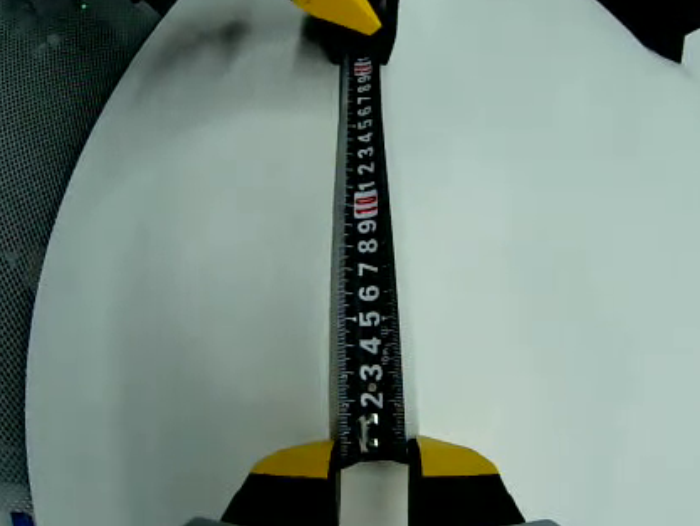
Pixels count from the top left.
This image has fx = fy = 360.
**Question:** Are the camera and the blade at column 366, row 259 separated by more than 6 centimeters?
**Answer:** yes

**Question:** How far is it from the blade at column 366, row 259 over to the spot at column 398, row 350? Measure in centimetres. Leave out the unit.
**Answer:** 3.7

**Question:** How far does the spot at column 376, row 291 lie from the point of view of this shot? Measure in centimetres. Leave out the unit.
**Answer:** 12.8

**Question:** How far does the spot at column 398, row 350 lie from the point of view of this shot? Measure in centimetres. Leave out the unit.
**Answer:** 11.9

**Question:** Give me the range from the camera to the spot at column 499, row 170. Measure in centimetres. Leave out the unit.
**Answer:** 16.8

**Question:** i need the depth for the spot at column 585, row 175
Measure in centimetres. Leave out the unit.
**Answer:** 16.7

